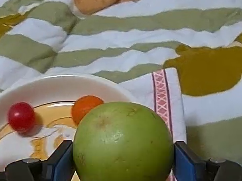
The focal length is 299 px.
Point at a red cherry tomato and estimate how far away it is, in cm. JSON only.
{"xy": [21, 116], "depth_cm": 29.2}
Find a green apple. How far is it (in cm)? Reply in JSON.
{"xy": [122, 151], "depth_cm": 11.3}
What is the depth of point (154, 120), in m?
0.124
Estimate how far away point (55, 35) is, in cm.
71.5
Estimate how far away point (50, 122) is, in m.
0.310
